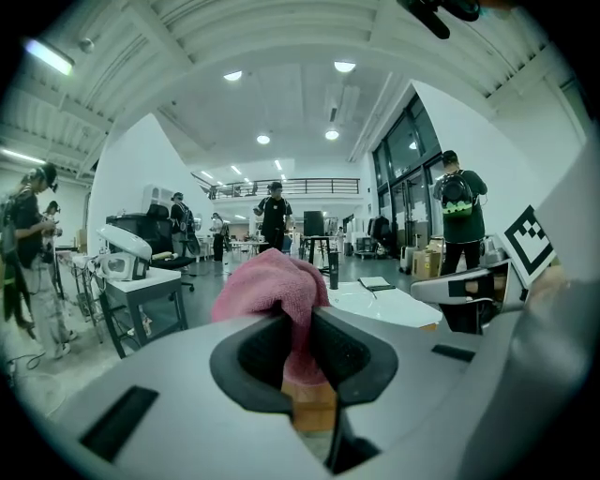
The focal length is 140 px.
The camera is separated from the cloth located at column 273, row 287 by nine centimetres.
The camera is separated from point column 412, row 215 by three hundred thirty-eight centimetres.
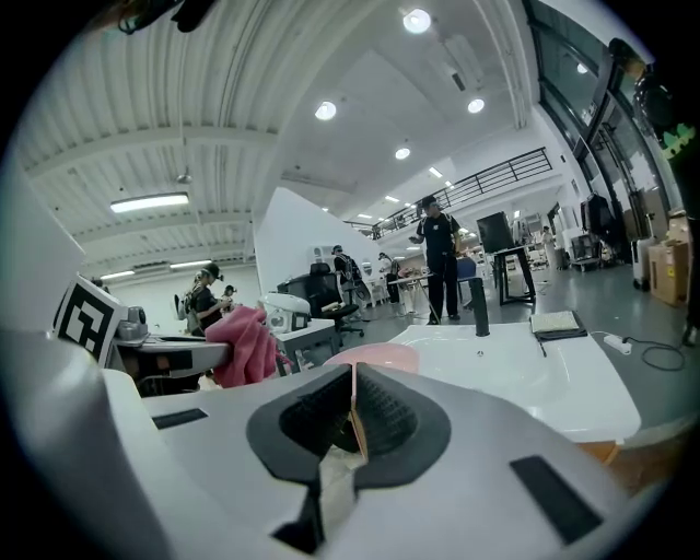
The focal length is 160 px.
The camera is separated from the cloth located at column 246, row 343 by seventeen centimetres.
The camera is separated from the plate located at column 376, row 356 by forty-seven centimetres.
